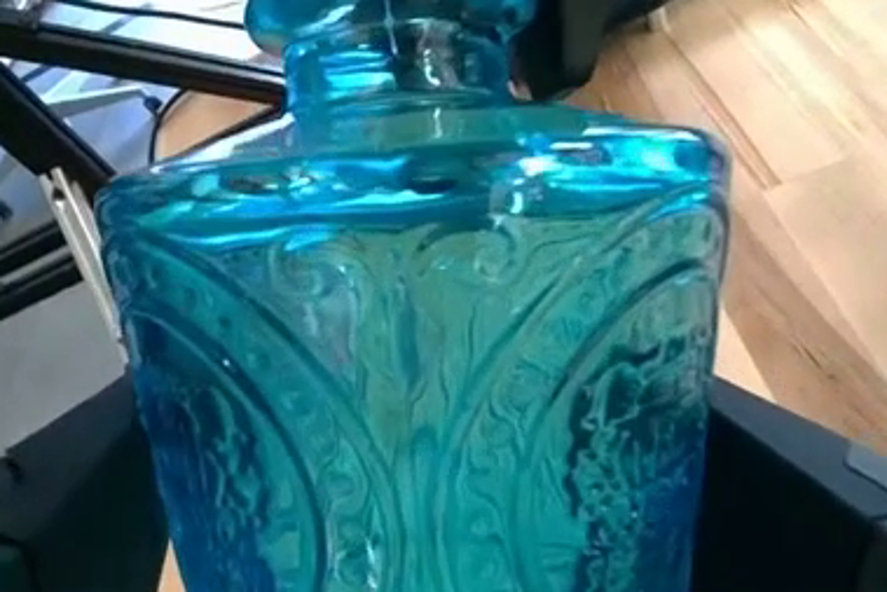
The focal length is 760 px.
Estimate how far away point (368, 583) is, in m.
0.070
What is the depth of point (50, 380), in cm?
195.5
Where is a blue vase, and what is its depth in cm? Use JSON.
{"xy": [415, 272], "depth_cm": 6.4}
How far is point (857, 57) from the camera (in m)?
0.419
